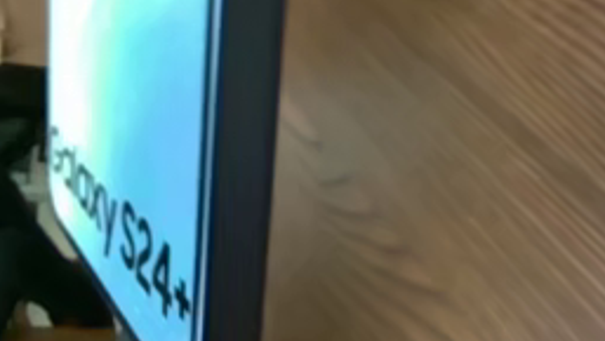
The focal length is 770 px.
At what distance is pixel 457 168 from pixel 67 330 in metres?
1.987

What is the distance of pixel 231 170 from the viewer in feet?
0.310

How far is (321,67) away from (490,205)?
0.162m

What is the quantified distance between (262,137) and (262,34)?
1.3 centimetres

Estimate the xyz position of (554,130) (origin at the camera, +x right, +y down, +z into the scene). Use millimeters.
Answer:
(102, -17, 332)

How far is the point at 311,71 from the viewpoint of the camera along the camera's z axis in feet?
1.592

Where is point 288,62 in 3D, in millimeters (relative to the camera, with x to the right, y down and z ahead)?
(-11, -72, 511)

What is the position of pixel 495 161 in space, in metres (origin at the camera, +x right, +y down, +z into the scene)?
(0.085, -0.005, 0.357)

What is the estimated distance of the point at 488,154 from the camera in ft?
1.182

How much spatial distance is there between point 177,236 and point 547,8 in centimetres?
27.4

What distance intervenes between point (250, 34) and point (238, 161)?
0.051 feet

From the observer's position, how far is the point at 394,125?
0.416 metres

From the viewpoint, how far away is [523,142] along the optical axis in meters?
0.344

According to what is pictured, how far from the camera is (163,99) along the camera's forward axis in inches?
4.24

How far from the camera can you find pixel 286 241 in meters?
0.501

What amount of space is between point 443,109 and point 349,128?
7.5 centimetres

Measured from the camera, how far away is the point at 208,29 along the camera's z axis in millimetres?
93

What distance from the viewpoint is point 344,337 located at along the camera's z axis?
0.442m
